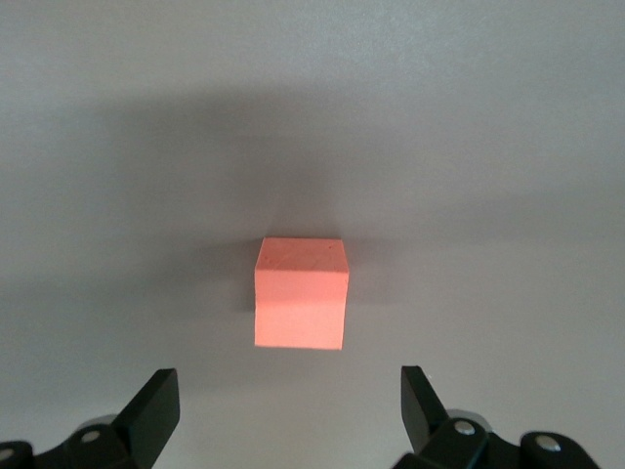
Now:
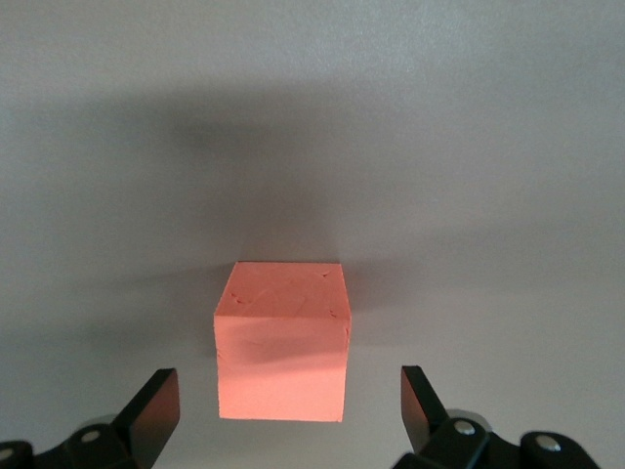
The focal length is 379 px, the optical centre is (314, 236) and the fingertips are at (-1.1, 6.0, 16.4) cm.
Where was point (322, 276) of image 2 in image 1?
[328, 247]
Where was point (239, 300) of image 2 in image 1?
[270, 260]
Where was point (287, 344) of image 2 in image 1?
[304, 289]
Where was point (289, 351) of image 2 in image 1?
[305, 294]
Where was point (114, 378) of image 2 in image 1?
[166, 327]
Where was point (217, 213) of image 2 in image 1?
[250, 199]
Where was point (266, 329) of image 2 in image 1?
[290, 279]
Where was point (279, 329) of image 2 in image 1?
[299, 279]
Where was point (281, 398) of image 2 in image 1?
[299, 329]
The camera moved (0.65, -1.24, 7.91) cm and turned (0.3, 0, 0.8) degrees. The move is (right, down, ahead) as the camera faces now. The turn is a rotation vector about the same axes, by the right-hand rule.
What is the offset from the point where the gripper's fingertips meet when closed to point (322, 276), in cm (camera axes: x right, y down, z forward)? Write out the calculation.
Same point in image 1: (328, 247)
Lens distortion: small
Without the rotation = (328, 247) rotated by (-0.3, 0, -0.8) degrees = (328, 249)
Disparity in y = 249 - 276 = -27 px
Pixels from centre = 249 - 236 = 13 px
Depth = (focal length * move down - pixels from centre * move ahead) / disparity = (379 * (-1.24) - 13 * 7.91) / (-27) = (-469.96 - 102.83) / (-27) = -572.79 / (-27) = 21.2 cm
Right of the camera = (x - centre x) * depth / focal length = (322 - 314) * 21.2 / 379 = 0.4 cm
Down from the camera = (y - centre y) * depth / focal length = (276 - 236) * 21.2 / 379 = 2.2 cm
From the fingertips = (right, down, depth) - fingertips = (0.4, 2.2, 21.2) - (-1.1, 6.0, 16.4) = (1.5, -3.8, 4.8) cm
Would the fingertips close on that exact spot? no
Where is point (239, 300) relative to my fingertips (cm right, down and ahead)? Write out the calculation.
Same point in image 1: (270, 260)
Lens distortion: small
Without the rotation = (270, 260) rotated by (-0.3, 0, -0.8) degrees = (270, 263)
Disparity in y = 263 - 300 = -37 px
Pixels from centre = 263 - 236 = 27 px
Depth = (focal length * move down - pixels from centre * move ahead) / disparity = (379 * (-1.24) - 27 * 7.91) / (-37) = (-469.96 - 213.57) / (-37) = -683.53 / (-37) = 18.5 cm
Right of the camera = (x - centre x) * depth / focal length = (239 - 314) * 18.5 / 379 = -3.7 cm
Down from the camera = (y - centre y) * depth / focal length = (300 - 236) * 18.5 / 379 = 3.1 cm
From the fingertips = (right, down, depth) - fingertips = (-3.7, 3.1, 18.5) - (-1.1, 6.0, 16.4) = (-2.6, -2.9, 2.1) cm
Would the fingertips close on that exact spot? no
